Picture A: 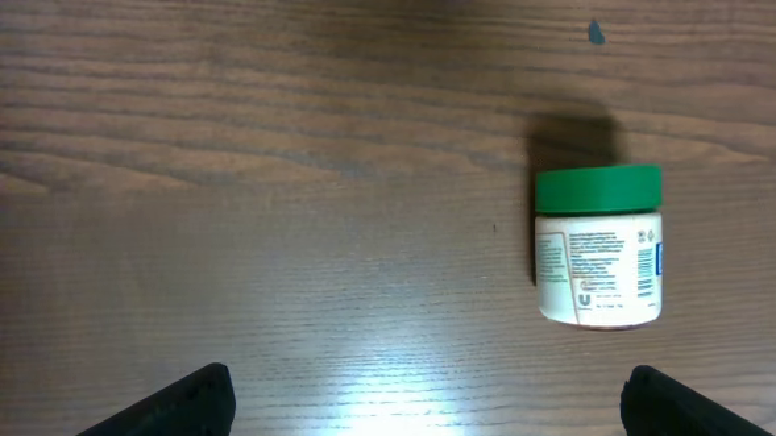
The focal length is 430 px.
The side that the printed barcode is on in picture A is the right.
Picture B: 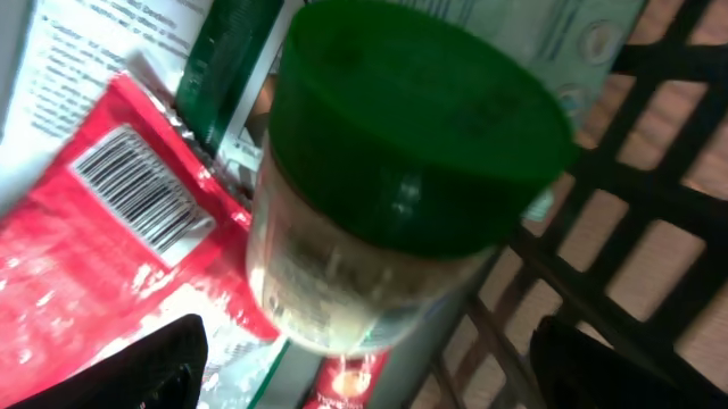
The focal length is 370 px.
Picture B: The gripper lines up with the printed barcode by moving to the left.
